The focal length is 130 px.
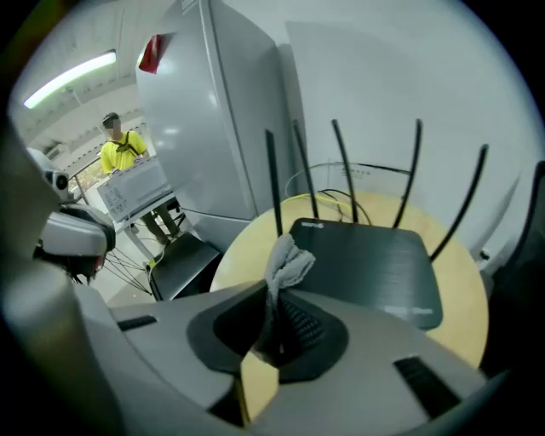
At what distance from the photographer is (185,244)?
69.9 cm

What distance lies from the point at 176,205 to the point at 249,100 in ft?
6.143

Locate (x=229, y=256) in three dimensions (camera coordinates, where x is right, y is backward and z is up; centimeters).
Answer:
(-9.5, -27.4, -9.0)

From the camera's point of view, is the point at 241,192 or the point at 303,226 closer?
the point at 303,226

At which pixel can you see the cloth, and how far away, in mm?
(288, 259), 112 mm

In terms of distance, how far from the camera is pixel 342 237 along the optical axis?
0.200 m

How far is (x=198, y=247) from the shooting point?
66.2 centimetres

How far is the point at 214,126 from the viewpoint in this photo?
27.1 centimetres

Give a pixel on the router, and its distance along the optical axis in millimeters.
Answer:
[368,266], 148 millimeters

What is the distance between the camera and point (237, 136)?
1.016ft

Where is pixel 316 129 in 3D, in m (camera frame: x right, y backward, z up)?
(0.169, -0.419, 0.331)

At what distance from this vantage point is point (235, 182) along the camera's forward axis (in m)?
0.357

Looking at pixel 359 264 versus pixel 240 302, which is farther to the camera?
pixel 359 264

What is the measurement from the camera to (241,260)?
0.855 ft

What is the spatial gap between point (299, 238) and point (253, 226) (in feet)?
0.539

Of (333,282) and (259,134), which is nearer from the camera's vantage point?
(333,282)

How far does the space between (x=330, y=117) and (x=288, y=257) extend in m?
0.500

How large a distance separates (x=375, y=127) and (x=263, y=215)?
46.4 cm

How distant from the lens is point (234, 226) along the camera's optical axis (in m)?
0.486
